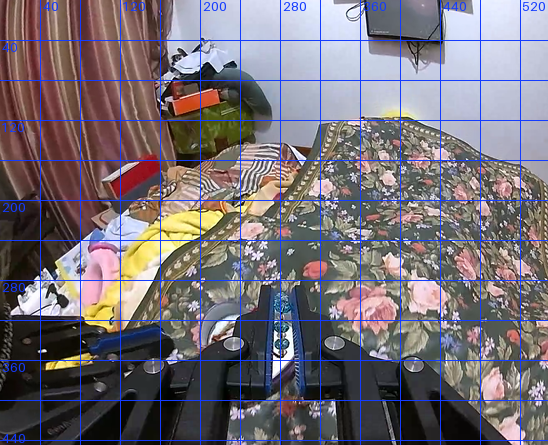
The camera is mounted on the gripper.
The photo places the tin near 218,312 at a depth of 241 mm.
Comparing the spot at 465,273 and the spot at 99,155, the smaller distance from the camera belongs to the spot at 465,273.
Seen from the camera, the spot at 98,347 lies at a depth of 125 mm.
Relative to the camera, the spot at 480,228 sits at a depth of 431 mm.
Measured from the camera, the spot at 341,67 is 1219 mm away.
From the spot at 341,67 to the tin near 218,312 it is 1442 mm.
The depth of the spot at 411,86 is 1066 mm.
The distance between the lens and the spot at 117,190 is 989 mm.
